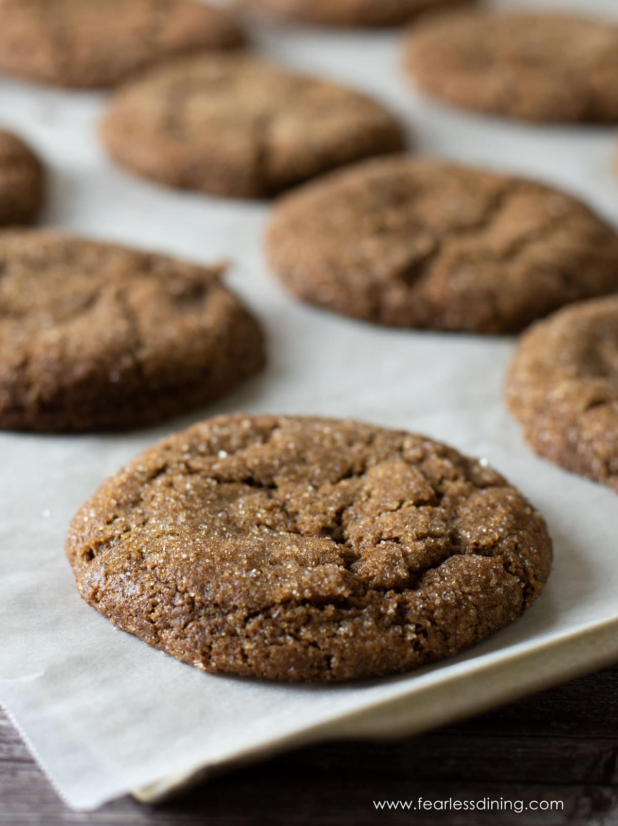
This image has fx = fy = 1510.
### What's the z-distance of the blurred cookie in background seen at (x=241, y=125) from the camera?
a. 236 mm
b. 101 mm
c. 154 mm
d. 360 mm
d

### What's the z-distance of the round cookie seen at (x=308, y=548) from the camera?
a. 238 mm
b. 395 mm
a

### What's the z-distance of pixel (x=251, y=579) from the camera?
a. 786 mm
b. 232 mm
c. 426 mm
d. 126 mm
b

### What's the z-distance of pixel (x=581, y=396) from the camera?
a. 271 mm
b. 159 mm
a

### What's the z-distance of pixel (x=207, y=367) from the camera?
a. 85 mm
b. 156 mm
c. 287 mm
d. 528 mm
c

